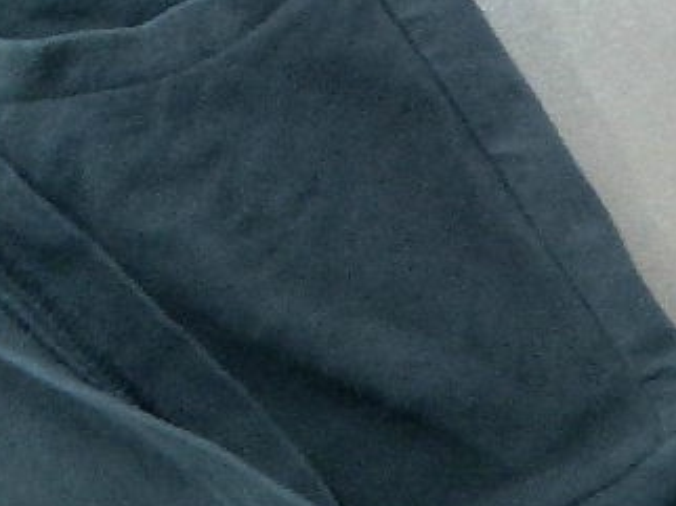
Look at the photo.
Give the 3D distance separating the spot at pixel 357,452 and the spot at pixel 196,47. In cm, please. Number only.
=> 9.8
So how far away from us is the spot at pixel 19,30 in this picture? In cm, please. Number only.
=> 24.5
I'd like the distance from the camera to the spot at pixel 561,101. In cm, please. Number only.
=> 19.7
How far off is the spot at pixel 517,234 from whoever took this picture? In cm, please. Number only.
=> 19.5
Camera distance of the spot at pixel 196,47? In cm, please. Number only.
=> 22.5
